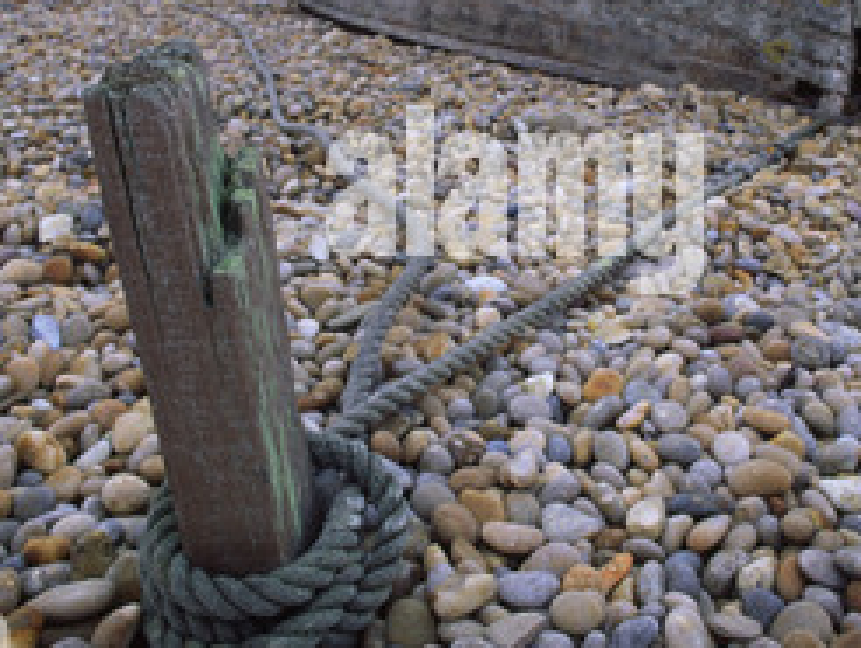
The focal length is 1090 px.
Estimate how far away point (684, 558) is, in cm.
93.0
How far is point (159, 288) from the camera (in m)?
0.764
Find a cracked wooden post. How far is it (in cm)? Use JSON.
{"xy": [204, 309], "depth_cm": 76.7}
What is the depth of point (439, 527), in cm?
96.4
